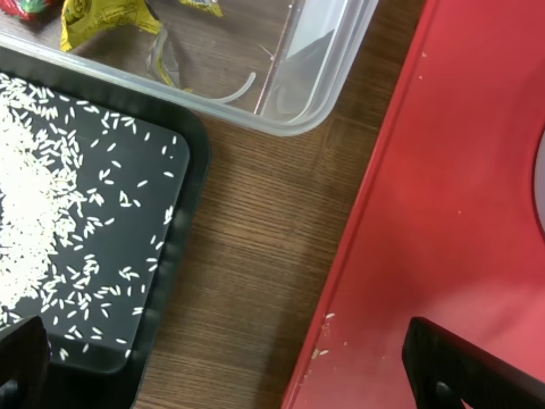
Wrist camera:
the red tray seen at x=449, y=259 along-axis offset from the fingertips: 0.15 m
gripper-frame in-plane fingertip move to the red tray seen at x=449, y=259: 0.16 m right; 0.08 m down
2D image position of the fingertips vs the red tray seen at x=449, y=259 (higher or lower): lower
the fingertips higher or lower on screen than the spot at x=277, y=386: higher
